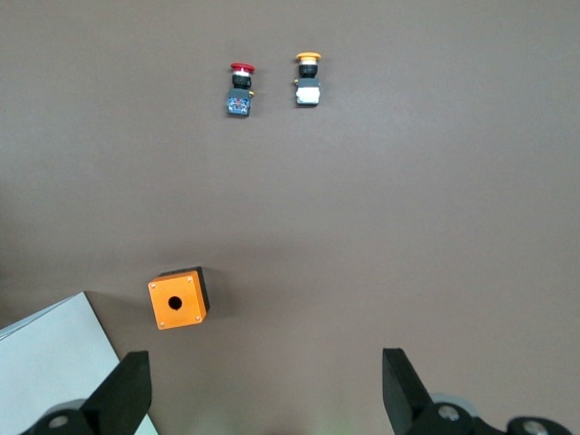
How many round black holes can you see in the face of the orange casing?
Just one
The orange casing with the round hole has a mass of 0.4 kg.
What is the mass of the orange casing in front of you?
0.4 kg
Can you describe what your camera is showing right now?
A plain grey-brown surface holds two small push-button parts, one red-topped and one yellow-topped, with an orange and black box with a round hole, a pale flat sheet and dark gripper fingers nearer the bottom.
At what distance from the camera does the orange box at (178, 298) appear?
Roughly 63 centimetres.
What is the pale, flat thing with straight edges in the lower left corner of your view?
It looks like a white sheet or panel, possibly a stack of paper.
